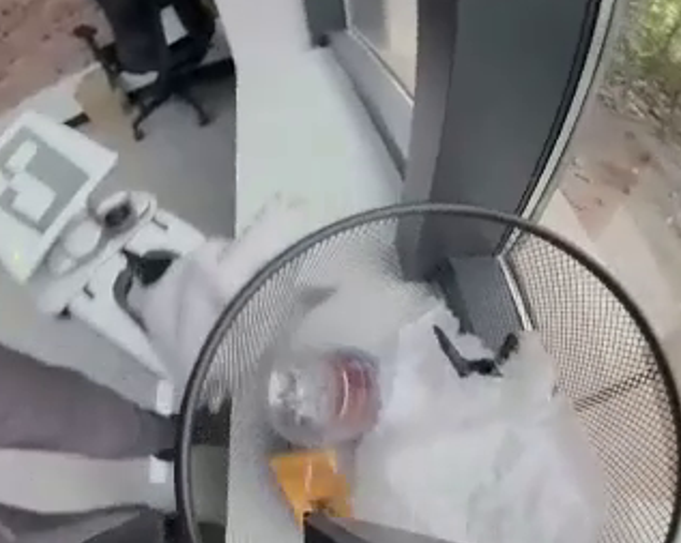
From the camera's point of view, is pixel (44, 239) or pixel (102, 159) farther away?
Pixel (102, 159).
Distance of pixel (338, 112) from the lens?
734 millimeters.
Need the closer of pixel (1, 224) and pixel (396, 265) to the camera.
Pixel (1, 224).
